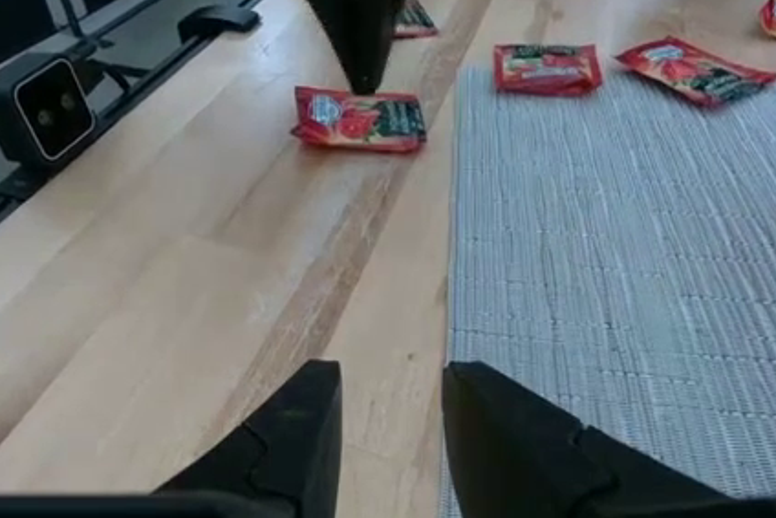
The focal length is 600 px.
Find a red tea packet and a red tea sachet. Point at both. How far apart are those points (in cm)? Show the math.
Red tea packet: pixel (707, 77), depth ≈ 35.9 cm
Red tea sachet: pixel (374, 123), depth ≈ 34.2 cm
Offset in the image plane ≈ 20.7 cm
Depth offset = 35.9 − 34.2 = 1.7 cm
Distance = √(offset in the image plane² + depth offset²) = √(20.7² + 1.7²) = 20.8 cm
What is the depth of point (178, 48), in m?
0.438
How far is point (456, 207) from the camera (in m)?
0.293
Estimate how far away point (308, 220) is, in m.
0.292
